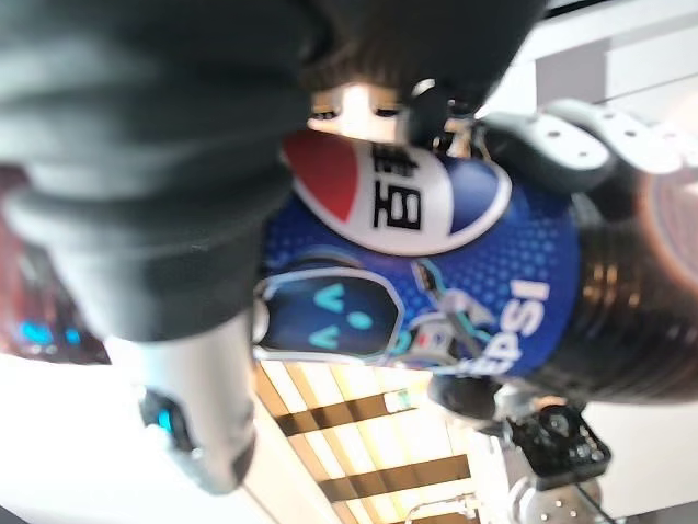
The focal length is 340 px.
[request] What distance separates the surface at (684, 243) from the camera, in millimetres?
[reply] 95 millimetres
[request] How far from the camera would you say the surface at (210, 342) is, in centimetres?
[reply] 6.8 centimetres
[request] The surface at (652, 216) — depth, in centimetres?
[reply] 9.5 centimetres
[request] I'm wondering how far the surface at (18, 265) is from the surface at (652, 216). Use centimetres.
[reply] 16.0 centimetres
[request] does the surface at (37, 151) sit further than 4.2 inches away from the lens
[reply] nope
